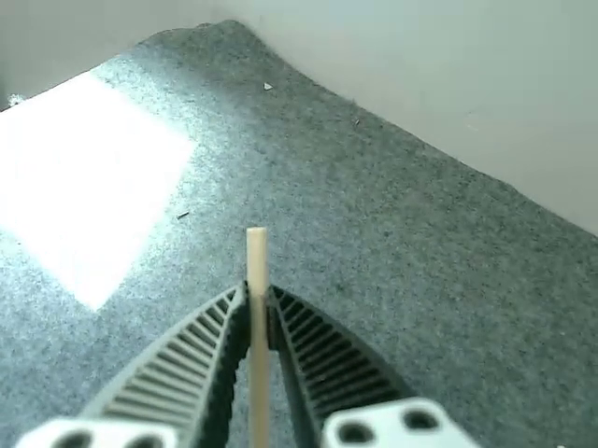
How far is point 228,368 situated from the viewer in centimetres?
10.0

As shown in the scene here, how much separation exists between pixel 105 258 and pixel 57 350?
5.8 centimetres

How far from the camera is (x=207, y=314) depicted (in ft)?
0.37

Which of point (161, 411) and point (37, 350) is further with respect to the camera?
point (37, 350)

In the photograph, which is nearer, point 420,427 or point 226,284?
point 420,427

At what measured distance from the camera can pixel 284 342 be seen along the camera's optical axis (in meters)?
0.10

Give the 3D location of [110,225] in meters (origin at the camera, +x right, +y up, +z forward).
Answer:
(-0.117, -0.003, 0.276)

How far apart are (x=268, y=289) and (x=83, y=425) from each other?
0.06 m

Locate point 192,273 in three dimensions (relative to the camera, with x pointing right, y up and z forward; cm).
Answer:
(-6.3, -3.3, 26.9)

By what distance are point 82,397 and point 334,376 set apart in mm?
195

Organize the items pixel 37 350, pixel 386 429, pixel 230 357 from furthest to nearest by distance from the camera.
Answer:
pixel 37 350 > pixel 230 357 > pixel 386 429

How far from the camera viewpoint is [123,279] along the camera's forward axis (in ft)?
0.85

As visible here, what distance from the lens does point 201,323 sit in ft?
0.36

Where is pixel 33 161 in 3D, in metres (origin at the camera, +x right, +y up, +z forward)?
(-0.182, 0.042, 0.302)

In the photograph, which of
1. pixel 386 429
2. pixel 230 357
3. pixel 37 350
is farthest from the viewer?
pixel 37 350

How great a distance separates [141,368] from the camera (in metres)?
0.09

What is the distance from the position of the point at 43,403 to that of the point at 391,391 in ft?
0.70

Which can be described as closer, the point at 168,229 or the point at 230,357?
the point at 230,357

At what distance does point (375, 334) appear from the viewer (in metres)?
0.28

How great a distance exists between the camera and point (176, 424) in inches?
3.06

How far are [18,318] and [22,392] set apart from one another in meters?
0.04

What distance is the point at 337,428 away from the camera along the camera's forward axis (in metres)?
0.07

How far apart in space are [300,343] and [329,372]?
12mm
